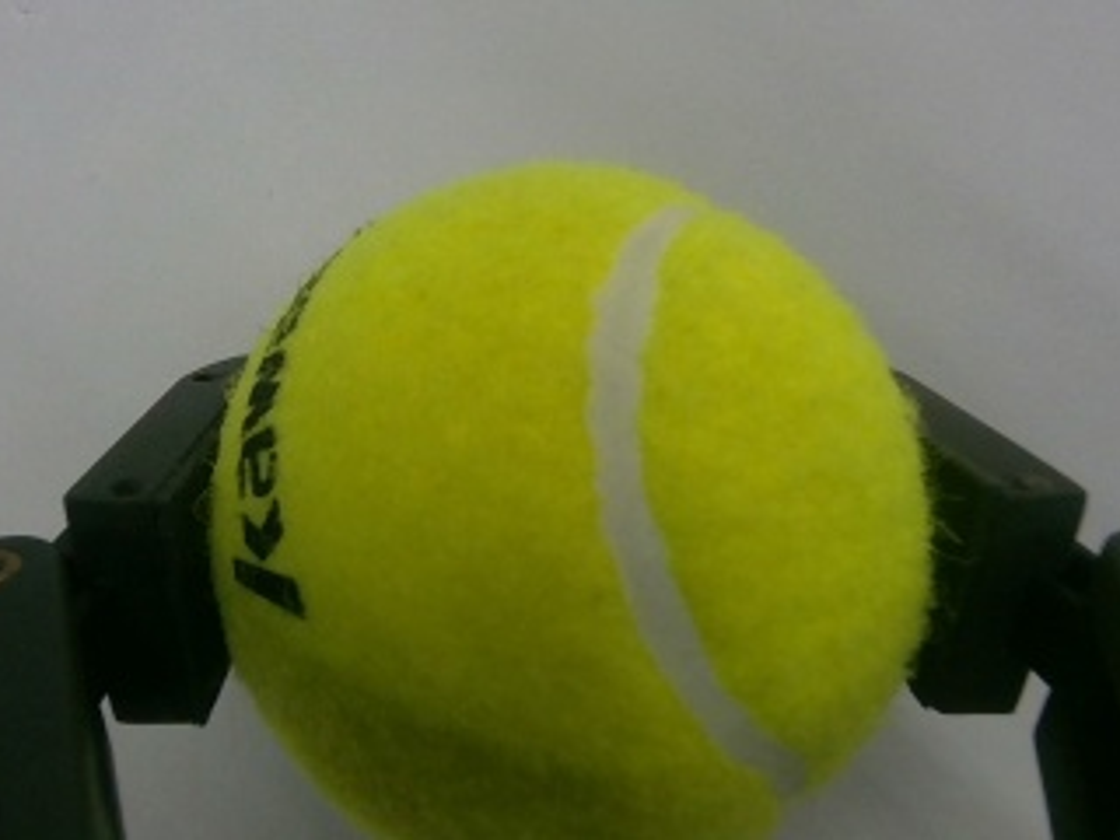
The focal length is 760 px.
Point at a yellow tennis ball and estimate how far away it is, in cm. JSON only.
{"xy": [568, 540], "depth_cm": 5.7}
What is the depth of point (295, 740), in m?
0.069
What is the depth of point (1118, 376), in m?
0.114
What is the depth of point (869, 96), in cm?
12.3
